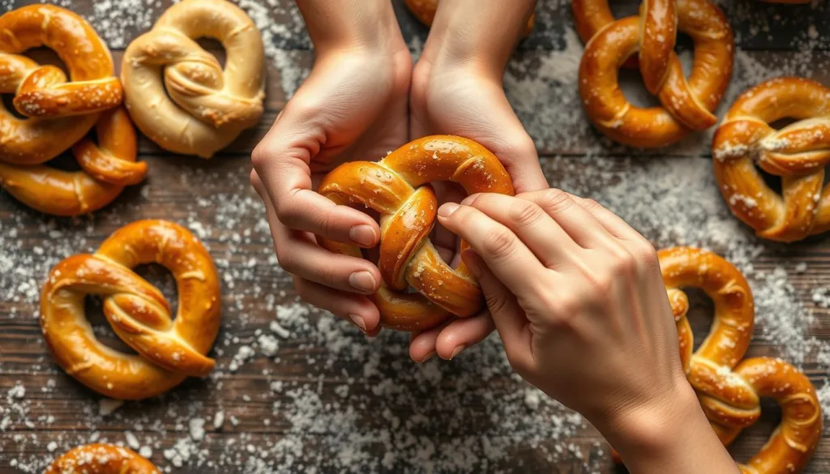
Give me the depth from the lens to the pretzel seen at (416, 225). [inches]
21.5 inches
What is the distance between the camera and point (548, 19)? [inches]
28.1 inches
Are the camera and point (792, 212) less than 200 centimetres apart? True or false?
true
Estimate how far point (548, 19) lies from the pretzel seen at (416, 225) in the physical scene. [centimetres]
24.2 centimetres
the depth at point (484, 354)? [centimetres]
69.3 centimetres
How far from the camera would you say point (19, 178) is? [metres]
0.685 metres
